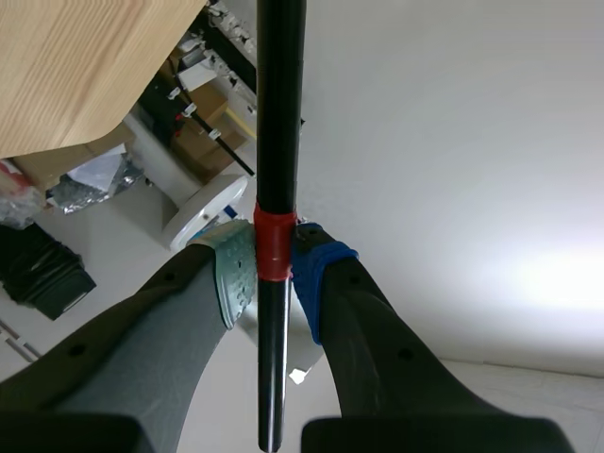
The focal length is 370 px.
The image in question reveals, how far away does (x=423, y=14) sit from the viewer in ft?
3.67

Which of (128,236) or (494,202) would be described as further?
(128,236)

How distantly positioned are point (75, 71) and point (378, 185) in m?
1.60

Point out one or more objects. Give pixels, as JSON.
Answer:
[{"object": "rod", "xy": [278, 113]}]

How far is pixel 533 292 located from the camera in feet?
5.22

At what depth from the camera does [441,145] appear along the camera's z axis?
140.1 centimetres

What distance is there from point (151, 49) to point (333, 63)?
1.24 meters

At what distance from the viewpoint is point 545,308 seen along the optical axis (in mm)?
1606

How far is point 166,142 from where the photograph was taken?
2.19 metres

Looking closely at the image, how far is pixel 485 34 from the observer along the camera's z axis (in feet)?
3.42

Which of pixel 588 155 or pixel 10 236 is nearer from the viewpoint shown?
pixel 588 155

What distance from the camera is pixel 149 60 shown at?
37.4 cm

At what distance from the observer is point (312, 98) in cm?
170.1

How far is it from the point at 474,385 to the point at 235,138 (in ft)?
6.83

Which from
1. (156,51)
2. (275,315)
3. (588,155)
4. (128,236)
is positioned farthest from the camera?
(128,236)

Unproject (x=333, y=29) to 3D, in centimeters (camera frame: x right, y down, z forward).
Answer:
(9.6, -72.6, 136.6)

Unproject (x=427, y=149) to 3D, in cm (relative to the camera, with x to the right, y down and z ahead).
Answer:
(47.4, -29.5, 145.3)

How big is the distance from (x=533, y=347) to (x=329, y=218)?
129.9cm
